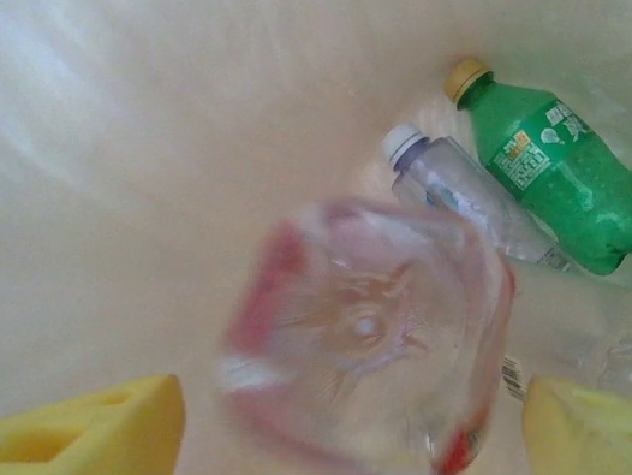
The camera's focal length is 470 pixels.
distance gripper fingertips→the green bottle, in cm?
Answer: 23.3 centimeters
